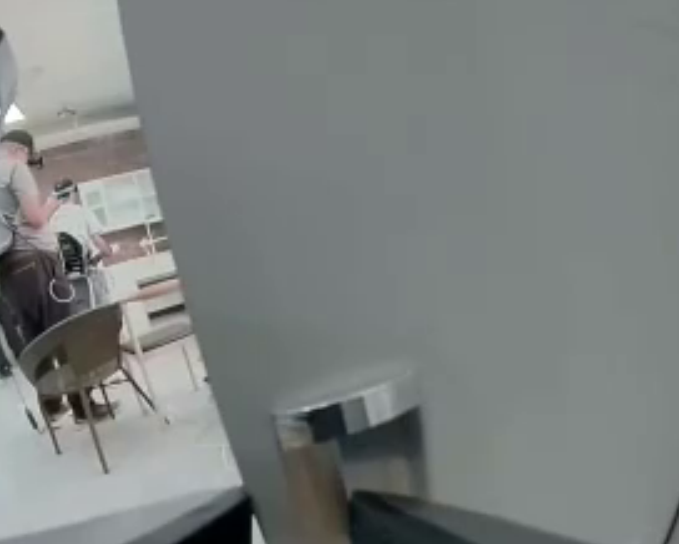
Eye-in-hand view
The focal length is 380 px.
The point at column 527, row 188 appears at a camera distance of 0.1 metres.
From the viewpoint of this photo, the point at column 91, row 193 is 3.9 metres away.
The camera depth at the door panel @ column 403, row 173 is 0.1 metres.
Of the point at column 81, row 6 and the point at column 3, row 432, the more remote from the camera is the point at column 81, row 6.
Looking at the point at column 93, row 358 and the point at column 61, row 23, the camera sits closer to the point at column 93, row 358.
The picture puts the point at column 413, row 121 at a depth of 0.1 metres.
